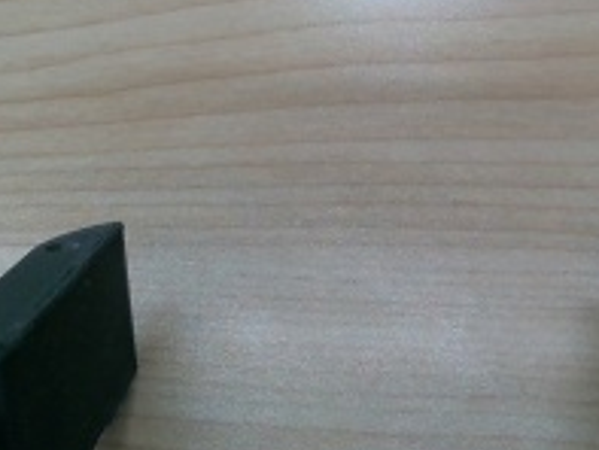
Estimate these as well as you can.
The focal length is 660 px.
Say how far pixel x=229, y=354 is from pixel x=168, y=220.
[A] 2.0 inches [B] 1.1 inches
[B]
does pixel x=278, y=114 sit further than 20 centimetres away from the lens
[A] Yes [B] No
[B]
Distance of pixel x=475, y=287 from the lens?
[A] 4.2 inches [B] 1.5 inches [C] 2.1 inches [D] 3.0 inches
[A]
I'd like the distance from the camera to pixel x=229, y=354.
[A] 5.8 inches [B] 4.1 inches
[B]
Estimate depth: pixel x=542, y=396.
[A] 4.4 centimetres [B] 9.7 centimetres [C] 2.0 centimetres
[B]
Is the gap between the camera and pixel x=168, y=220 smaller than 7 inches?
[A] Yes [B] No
[A]
